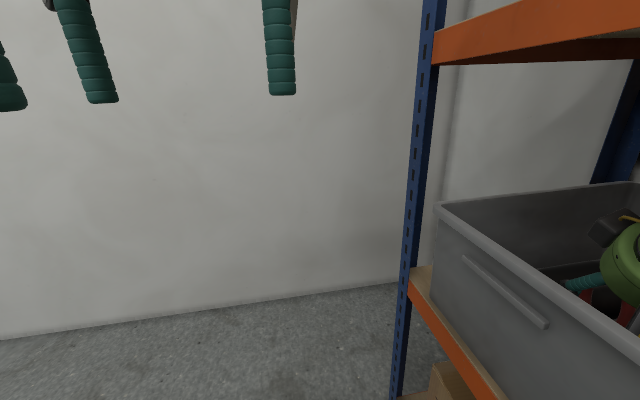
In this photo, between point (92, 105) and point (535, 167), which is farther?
point (92, 105)

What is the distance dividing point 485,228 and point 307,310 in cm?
88.9

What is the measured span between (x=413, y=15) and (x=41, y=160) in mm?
1307

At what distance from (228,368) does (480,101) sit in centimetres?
125.0

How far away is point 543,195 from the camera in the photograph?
0.451 metres

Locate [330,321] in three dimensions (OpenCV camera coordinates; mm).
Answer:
(43, 498, 1098)

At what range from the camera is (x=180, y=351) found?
997 mm

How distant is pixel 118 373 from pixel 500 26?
1.344m

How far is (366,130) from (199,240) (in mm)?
778

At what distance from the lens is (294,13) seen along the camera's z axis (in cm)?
12.3

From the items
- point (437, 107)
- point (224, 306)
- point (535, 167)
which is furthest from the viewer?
point (224, 306)

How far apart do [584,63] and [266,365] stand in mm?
1215

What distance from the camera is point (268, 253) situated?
3.714 feet

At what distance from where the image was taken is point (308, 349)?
98.3 cm

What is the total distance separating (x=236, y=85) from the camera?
0.880 m

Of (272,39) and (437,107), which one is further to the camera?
(437,107)

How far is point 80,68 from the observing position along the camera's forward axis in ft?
0.444

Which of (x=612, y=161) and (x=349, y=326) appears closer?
(x=612, y=161)

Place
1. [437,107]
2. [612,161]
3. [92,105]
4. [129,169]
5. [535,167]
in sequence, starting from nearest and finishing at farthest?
[612,161]
[535,167]
[92,105]
[129,169]
[437,107]

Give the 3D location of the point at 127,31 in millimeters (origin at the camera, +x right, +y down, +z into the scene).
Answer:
(-562, -492, 782)

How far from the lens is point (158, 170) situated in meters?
0.938

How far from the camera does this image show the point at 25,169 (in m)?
0.870

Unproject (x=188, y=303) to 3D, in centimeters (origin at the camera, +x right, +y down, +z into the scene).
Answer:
(-56.9, 44.8, 115.8)
